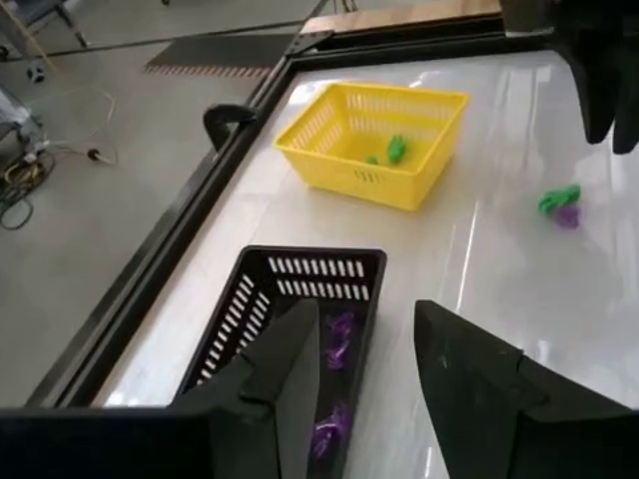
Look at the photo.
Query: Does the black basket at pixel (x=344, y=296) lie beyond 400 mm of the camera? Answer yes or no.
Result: no
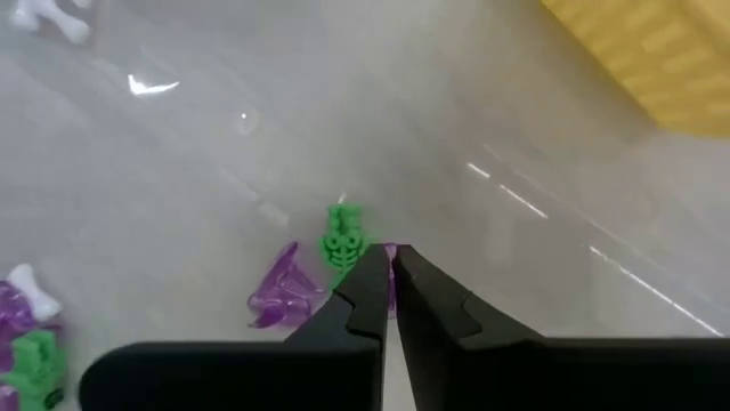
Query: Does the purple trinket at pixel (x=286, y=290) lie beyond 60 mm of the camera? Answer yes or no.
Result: yes
